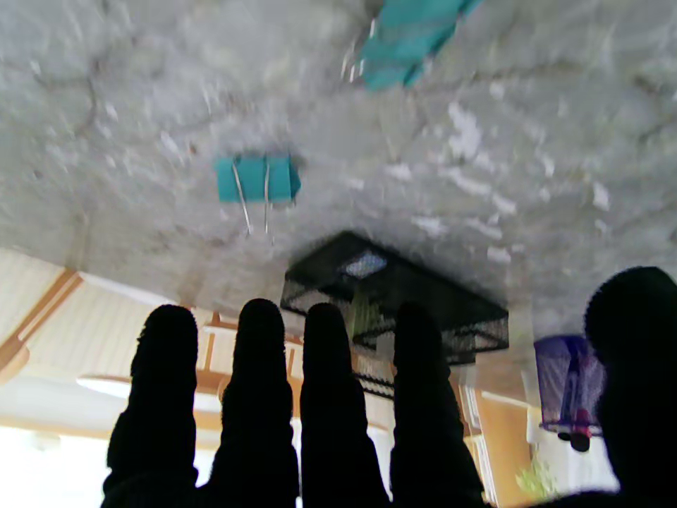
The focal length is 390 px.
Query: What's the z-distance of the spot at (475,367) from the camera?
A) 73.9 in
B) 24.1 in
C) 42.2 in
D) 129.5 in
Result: B
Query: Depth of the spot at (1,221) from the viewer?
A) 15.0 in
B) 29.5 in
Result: A
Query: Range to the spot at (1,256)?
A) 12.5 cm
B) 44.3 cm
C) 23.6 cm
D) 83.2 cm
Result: B
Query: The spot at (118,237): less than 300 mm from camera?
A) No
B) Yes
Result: A
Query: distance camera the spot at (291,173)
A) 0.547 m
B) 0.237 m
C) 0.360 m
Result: B
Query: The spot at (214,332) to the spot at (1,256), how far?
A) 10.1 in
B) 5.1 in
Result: A
